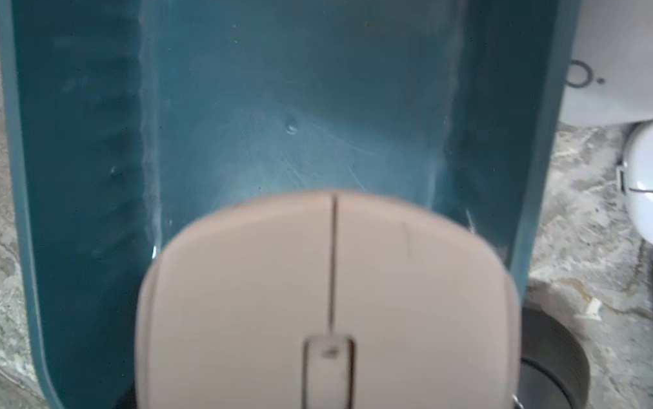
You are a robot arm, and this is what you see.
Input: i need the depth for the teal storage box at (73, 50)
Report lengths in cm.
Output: Its depth is about 14.5 cm.
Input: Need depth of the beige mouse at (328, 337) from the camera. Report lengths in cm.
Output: It's roughly 6.9 cm from the lens.
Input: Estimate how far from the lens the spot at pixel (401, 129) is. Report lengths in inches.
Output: About 7.2 in.
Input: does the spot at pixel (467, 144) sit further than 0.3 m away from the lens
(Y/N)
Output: N
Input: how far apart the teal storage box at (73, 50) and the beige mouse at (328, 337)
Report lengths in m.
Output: ~0.136 m
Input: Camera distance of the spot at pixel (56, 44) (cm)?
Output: It's about 13.8 cm away.
